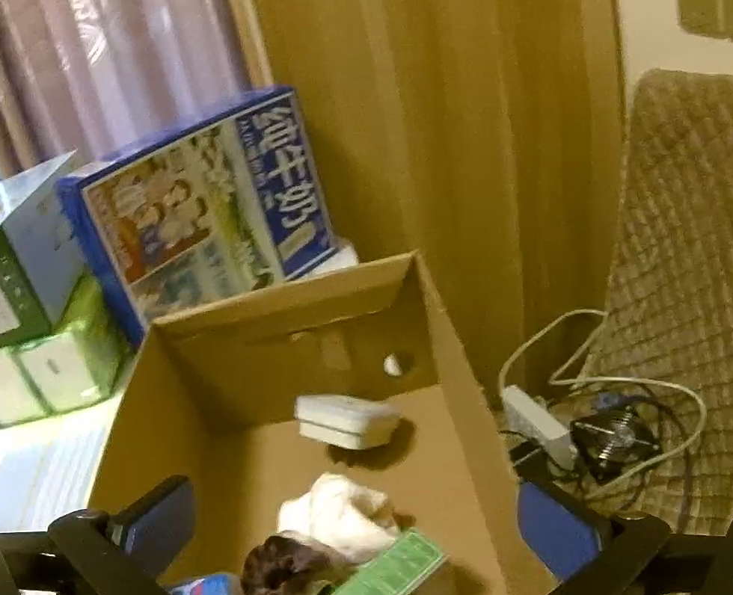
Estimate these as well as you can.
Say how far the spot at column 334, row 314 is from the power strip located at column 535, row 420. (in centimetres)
approximately 43.0cm
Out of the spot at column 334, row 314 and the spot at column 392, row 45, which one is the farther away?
the spot at column 392, row 45
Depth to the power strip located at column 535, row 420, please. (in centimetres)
approximately 73.4cm
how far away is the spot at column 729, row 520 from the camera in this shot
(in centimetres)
approximately 53.9cm
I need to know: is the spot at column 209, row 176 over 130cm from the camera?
no
